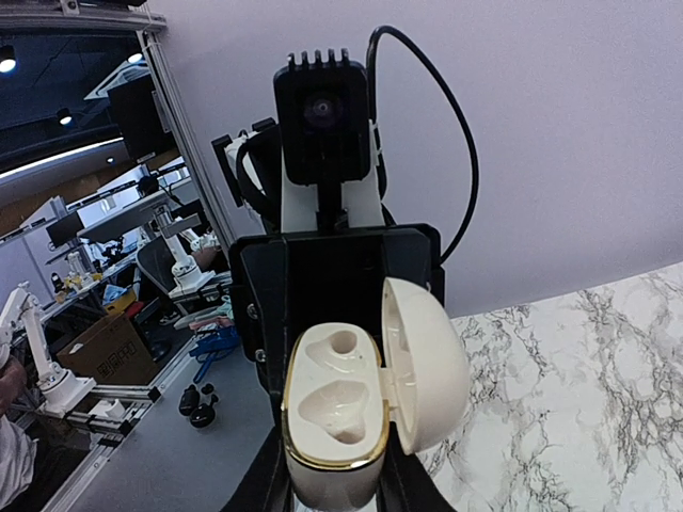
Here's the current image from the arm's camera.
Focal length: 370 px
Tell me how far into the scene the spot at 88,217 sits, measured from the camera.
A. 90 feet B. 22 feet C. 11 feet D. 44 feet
C.
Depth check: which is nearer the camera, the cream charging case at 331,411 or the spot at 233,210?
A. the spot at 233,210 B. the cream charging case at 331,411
B.
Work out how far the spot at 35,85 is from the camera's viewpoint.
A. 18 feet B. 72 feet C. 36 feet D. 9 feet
D.
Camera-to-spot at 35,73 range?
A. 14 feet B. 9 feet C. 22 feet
B.
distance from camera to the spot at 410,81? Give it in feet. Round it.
2 feet
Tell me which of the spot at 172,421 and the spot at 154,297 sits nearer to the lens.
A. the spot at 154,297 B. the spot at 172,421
B.
